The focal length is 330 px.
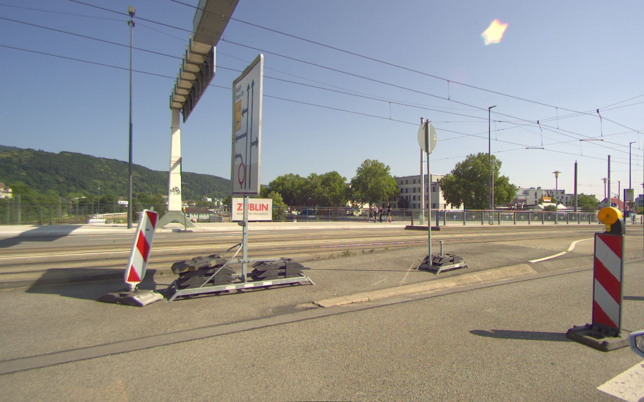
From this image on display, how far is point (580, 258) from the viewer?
8.84 metres

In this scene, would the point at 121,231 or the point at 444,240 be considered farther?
the point at 121,231

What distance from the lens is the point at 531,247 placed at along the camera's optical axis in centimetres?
1017

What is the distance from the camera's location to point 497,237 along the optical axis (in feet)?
43.1

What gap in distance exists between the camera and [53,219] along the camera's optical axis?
21.1m

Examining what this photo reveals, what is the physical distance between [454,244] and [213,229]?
47.7 feet

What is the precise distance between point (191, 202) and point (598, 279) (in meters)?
25.2

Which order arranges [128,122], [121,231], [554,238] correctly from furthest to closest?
1. [128,122]
2. [121,231]
3. [554,238]

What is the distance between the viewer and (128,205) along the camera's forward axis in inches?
765

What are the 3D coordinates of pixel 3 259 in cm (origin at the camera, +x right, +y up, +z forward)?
(-648, -109, 666)

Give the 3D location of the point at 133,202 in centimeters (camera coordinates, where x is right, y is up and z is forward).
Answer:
(-1349, 8, 2331)

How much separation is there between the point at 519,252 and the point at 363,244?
4.27 meters

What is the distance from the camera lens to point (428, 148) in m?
6.85

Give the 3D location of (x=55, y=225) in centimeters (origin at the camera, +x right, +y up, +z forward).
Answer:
(-1540, -121, 1891)

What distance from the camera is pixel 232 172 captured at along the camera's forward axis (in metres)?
6.00

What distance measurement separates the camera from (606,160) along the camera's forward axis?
49.0m

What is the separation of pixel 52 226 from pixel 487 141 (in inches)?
1497

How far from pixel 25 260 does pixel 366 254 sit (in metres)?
7.33

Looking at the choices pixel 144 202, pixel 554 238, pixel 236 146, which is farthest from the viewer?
pixel 144 202

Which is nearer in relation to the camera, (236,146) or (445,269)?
(236,146)

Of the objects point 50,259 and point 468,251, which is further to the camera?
point 468,251

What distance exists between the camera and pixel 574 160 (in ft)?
199

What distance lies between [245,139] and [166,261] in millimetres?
3271
